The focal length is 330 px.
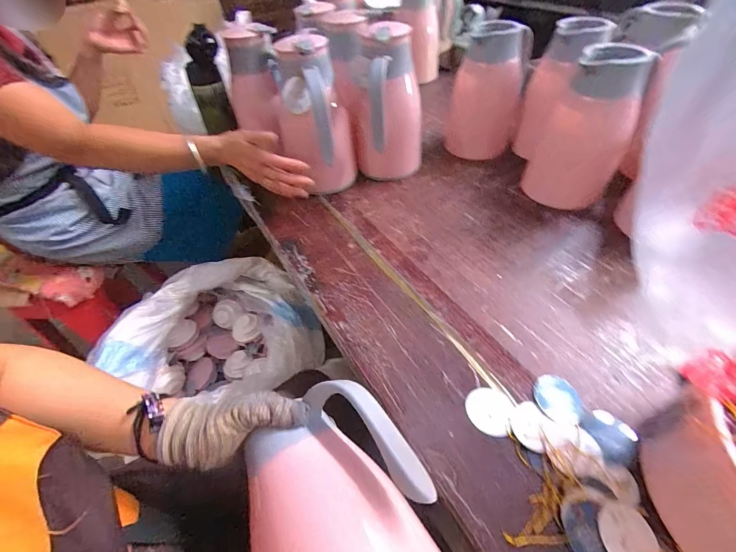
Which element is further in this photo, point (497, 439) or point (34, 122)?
point (34, 122)

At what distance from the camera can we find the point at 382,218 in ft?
2.017

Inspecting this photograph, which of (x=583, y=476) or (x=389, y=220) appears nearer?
(x=583, y=476)

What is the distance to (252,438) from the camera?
12.14 inches

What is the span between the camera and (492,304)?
0.477m

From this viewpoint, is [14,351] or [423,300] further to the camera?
[423,300]

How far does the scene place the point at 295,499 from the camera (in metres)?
0.281

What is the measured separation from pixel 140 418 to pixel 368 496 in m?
0.220

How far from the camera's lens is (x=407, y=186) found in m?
0.677

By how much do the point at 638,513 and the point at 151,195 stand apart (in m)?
1.117

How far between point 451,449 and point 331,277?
0.294m

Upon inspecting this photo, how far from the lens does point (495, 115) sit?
2.403 ft

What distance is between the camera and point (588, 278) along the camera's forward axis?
492mm

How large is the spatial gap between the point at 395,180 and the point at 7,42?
84.0cm

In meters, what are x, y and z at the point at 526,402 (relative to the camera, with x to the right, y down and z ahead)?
(0.182, 0.145, 0.380)

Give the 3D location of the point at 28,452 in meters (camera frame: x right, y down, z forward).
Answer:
(-0.251, 0.130, 0.245)

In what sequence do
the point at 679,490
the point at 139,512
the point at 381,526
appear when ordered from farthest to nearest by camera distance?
the point at 139,512
the point at 679,490
the point at 381,526

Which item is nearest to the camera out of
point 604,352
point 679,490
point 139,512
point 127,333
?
point 679,490

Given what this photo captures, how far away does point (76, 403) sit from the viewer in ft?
1.046

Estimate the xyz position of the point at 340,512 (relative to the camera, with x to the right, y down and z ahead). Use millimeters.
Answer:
(-22, 192, 269)

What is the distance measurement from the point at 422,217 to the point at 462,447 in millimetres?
392

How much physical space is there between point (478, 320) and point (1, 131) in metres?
0.844

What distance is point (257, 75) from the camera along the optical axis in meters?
0.720
